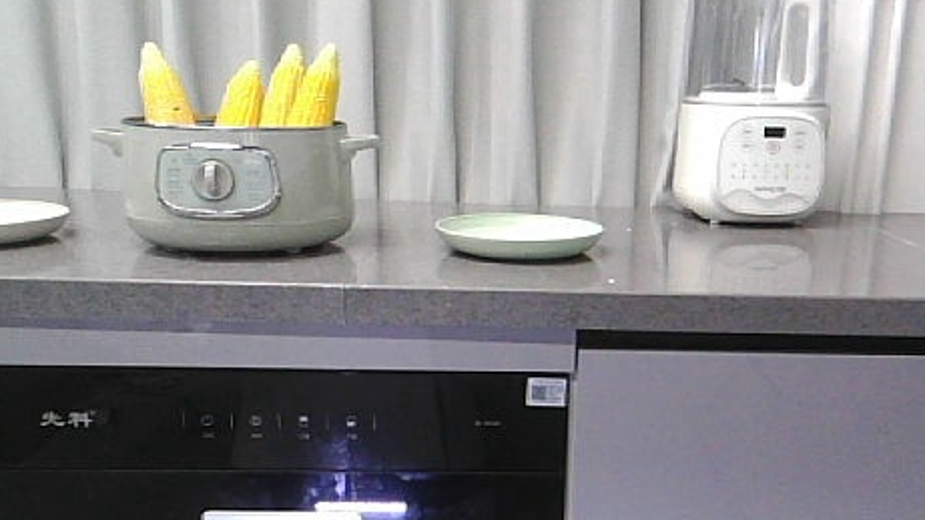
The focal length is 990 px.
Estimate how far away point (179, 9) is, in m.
1.441
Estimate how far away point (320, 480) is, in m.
1.026
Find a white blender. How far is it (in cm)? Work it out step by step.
Position in the image: (751, 93)
Opposite edges: (684, 81), (823, 90)
Size in the image = √((823 − 684)² + (90 − 81)²) = 139 px
Actual size ≈ 21.2 cm
Distance from the camera = focal length × actual size / size in the image = 990 × 21.2 / 139 = 151.0 cm
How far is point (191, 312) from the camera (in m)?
0.952
